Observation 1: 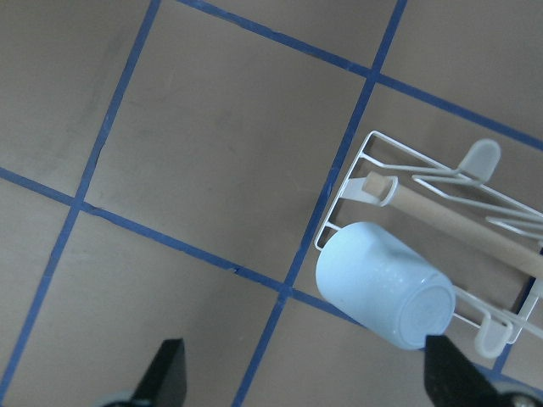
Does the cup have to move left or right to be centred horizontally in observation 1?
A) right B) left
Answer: B
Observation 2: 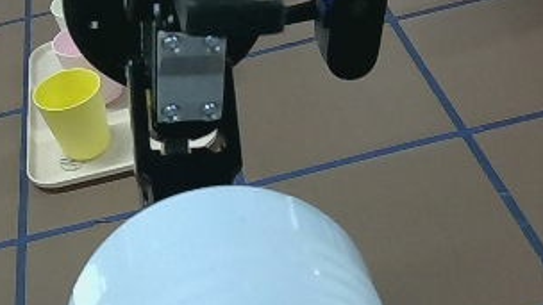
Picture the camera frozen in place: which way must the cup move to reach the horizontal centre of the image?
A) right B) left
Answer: A
